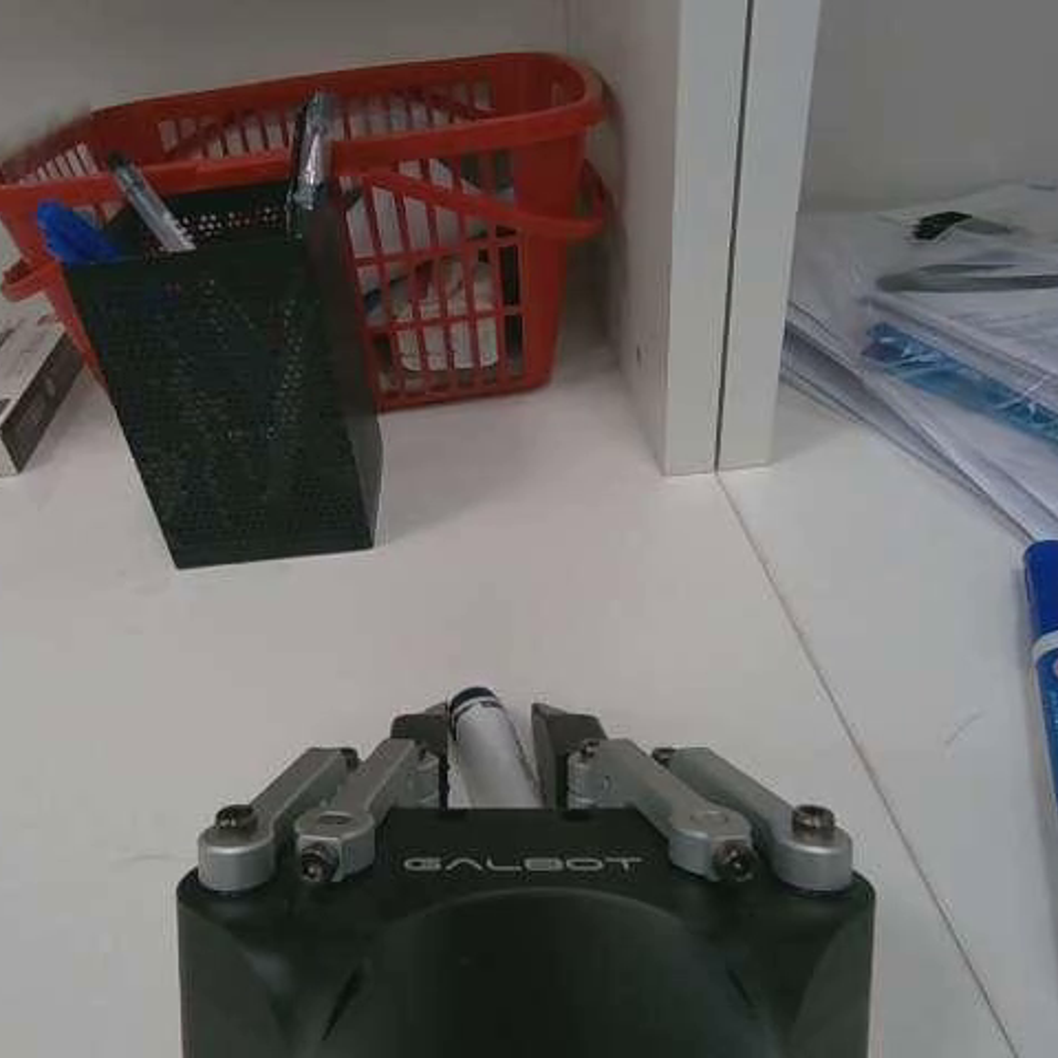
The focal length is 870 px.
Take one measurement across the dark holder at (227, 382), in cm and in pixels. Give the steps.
Physical span ~ 13.0 cm
Opposite edges: (194, 195), (259, 558)
Span in pixels = sqrt((259 - 194)**2 + (558 - 195)**2) = 369 px
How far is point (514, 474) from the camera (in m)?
0.330
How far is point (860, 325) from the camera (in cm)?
33.7
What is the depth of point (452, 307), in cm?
35.2
